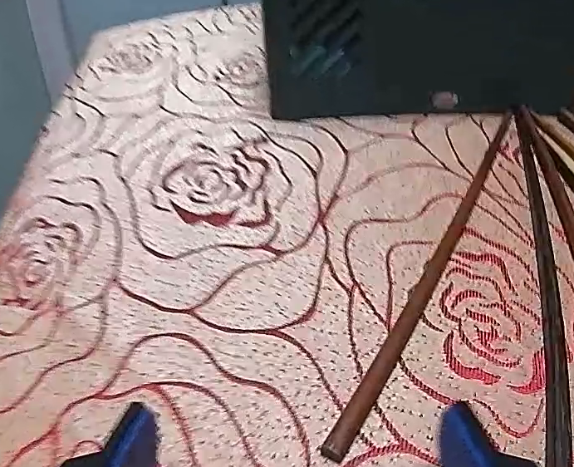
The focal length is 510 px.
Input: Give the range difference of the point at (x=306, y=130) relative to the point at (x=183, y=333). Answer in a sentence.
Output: Compared with the point at (x=183, y=333), the point at (x=306, y=130) is farther from the lens by 10.9 cm.
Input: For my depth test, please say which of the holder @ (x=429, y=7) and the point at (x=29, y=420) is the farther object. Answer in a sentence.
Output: Comparing the holder @ (x=429, y=7) with the point at (x=29, y=420), the object at greater depth is the holder @ (x=429, y=7).
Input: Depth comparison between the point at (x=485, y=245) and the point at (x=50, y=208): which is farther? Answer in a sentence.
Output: Of the point at (x=485, y=245) and the point at (x=50, y=208), the more remote from the camera is the point at (x=50, y=208).
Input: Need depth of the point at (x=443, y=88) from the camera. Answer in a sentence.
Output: The depth of the point at (x=443, y=88) is 28.8 cm.
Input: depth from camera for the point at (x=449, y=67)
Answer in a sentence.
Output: The camera sees the point at (x=449, y=67) at a depth of 27.9 cm.
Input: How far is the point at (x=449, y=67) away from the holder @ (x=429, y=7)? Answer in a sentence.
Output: The distance separating the point at (x=449, y=67) and the holder @ (x=429, y=7) is roughly 4.0 cm.
